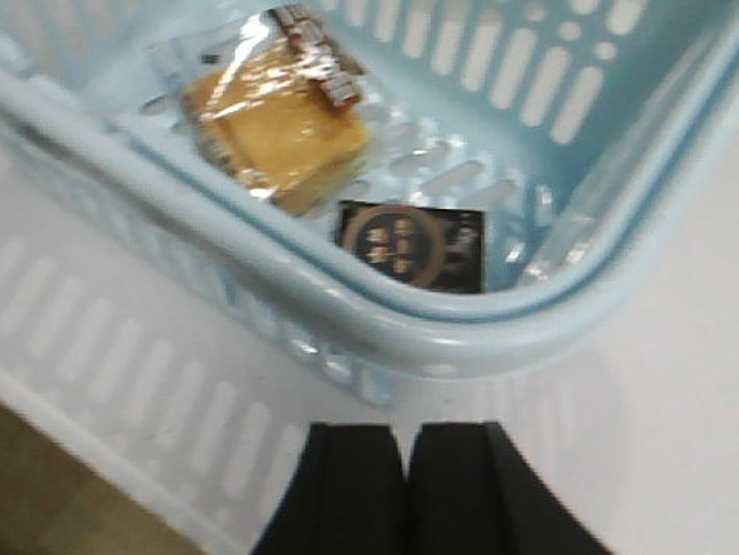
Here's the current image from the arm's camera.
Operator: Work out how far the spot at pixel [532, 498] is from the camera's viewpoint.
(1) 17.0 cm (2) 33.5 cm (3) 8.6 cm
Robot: (3) 8.6 cm
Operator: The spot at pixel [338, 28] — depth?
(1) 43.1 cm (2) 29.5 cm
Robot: (1) 43.1 cm
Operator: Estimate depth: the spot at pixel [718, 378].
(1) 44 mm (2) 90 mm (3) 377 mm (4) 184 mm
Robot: (3) 377 mm
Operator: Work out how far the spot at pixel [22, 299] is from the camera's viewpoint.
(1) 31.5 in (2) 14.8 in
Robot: (2) 14.8 in
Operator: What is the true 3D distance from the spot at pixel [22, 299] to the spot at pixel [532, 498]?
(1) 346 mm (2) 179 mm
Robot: (1) 346 mm
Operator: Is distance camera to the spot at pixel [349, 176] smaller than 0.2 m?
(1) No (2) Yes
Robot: (1) No
